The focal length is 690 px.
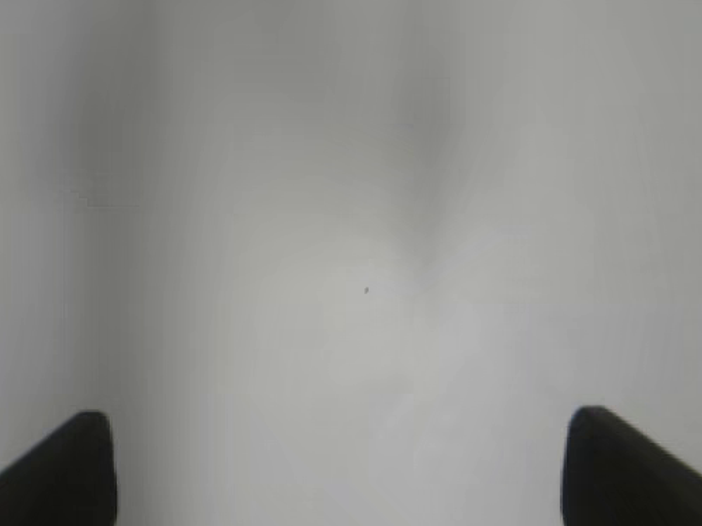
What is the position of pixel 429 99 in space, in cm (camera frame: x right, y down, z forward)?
(3.0, -6.2, 26.4)

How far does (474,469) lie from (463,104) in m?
0.15

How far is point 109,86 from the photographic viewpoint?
261mm

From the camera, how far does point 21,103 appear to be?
0.26 metres

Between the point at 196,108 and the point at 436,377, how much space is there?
0.472 ft

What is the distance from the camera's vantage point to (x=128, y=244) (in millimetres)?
273

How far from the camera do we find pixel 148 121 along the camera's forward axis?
0.26 m

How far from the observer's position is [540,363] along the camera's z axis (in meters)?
0.29

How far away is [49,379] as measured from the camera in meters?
0.28

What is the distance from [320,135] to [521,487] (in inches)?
6.65

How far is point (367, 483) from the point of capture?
0.972ft

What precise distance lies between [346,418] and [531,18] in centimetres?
17.2

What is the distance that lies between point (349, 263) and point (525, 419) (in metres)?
0.10

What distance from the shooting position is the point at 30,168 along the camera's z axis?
268 mm

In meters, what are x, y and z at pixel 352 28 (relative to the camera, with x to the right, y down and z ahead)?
(0.000, -0.088, 0.260)

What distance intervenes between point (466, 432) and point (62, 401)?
0.17 m

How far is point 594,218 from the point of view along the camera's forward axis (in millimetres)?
274

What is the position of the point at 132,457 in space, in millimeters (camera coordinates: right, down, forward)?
(-93, 83, 294)
